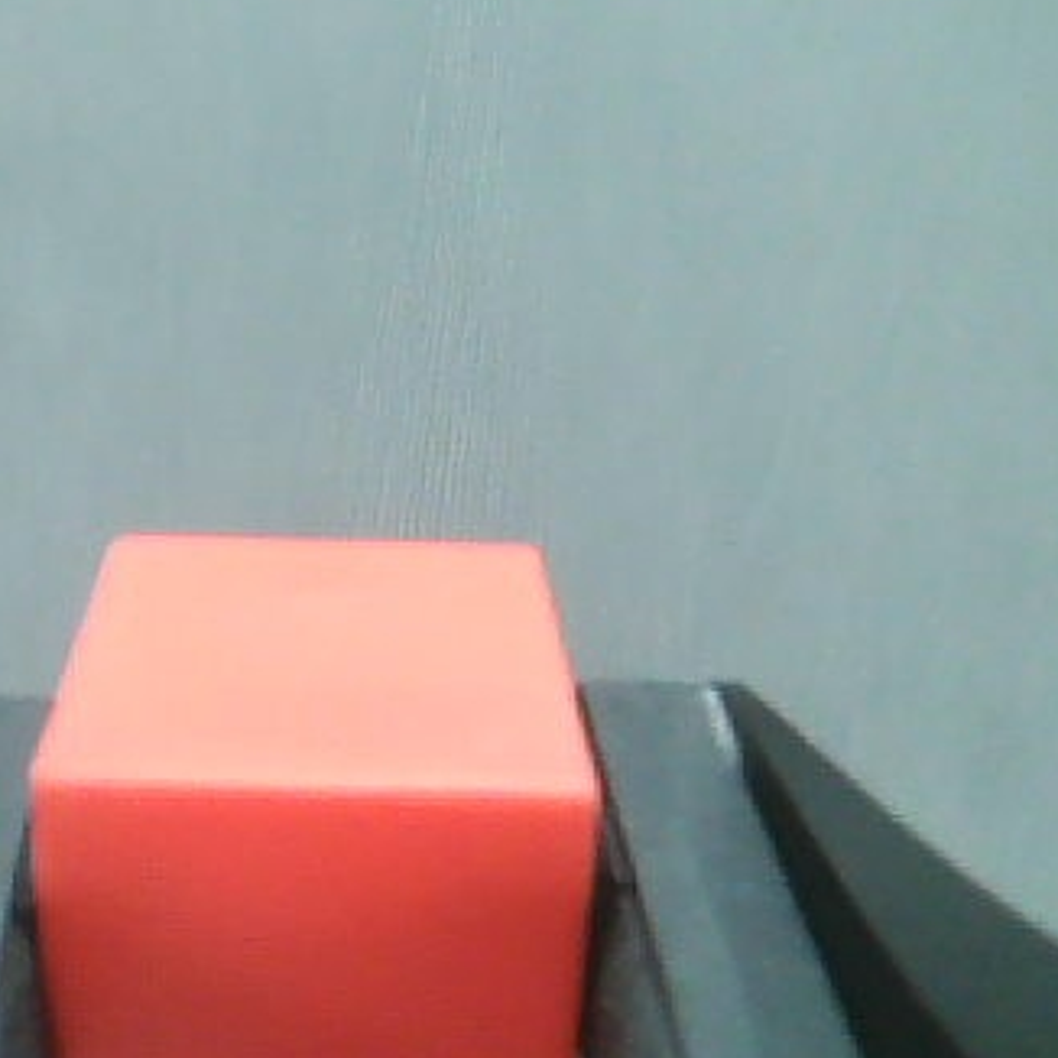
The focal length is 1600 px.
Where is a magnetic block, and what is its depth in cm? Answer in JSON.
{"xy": [313, 774], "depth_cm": 9.4}
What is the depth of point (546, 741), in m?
0.098
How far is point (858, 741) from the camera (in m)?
0.347
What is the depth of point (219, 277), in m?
0.458
